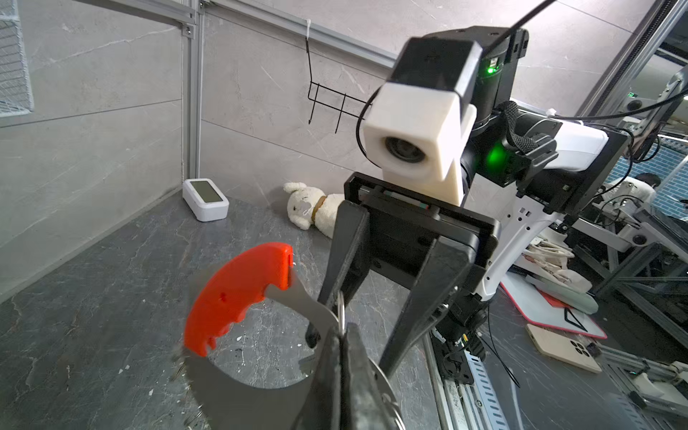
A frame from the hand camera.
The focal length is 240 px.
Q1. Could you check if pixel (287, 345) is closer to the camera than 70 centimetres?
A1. Yep

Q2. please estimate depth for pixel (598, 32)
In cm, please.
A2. Roughly 55.9 centimetres

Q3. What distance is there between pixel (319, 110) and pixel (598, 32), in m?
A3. Roughly 0.683 metres

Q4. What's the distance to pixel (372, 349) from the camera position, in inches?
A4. Roughly 18.8 inches

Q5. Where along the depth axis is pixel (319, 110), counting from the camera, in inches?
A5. Roughly 26.6 inches

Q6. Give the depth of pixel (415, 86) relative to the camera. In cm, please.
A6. Roughly 8.3 centimetres

